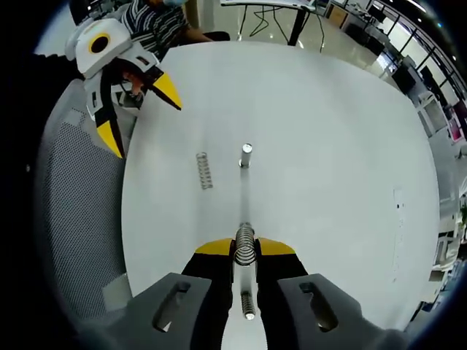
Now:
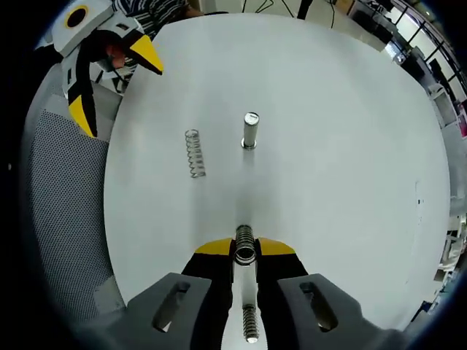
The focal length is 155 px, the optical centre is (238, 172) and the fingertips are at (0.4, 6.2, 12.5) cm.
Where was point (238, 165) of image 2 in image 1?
[237, 180]
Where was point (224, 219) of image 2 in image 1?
[227, 221]
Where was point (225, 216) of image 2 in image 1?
[228, 219]
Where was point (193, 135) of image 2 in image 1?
[202, 157]
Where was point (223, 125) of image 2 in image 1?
[225, 148]
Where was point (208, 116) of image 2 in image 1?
[213, 140]
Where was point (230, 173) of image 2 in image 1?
[231, 185]
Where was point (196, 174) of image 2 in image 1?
[205, 186]
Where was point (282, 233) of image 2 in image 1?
[280, 235]
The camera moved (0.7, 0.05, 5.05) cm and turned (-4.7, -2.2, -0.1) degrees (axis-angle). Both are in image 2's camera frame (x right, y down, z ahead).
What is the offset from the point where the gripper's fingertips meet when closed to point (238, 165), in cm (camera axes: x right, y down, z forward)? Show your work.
In image 1: (237, 180)
Lens distortion: small
Without the rotation = (237, 180) rotated by (4.7, 2.2, 0.1) degrees = (243, 167)
Parallax in x = 243 - 238 = 5 px, too small to triangulate
Depth ≈ 16.2 cm
Right of the camera = (x - centre x) * depth / focal length = (238 - 238) * 16.2 / 155 = 0.0 cm
Down from the camera = (y - centre y) * depth / focal length = (165 - 172) * 16.2 / 155 = -0.7 cm
From the fingertips = (right, down, depth) - fingertips = (0.0, -0.7, 16.2) - (0.4, 6.2, 12.5) = (-0.4, -6.9, 3.7) cm
Would the fingertips close on that exact spot? no
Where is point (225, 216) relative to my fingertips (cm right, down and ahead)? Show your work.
In image 1: (228, 219)
Lens distortion: small
Without the rotation = (228, 219) rotated by (4.7, 2.2, 0.1) degrees = (234, 205)
Parallax in y = 205 - 216 = -11 px
Pixels from centre = 205 - 172 = 33 px
Depth = (focal length * move down - pixels from centre * move ahead) / parallax = (155 * 0.05 - 33 * 5.05) / (-11) = (7.75 - 166.65) / (-11) = -158.9 / (-11) = 14.4 cm
Right of the camera ≈ -1.3 cm
Down from the camera ≈ 4.3 cm
From the fingertips = (right, down, depth) - fingertips = (-1.3, 4.3, 14.4) - (0.4, 6.2, 12.5) = (-1.7, -1.9, 1.9) cm
Would the fingertips close on that exact spot? no
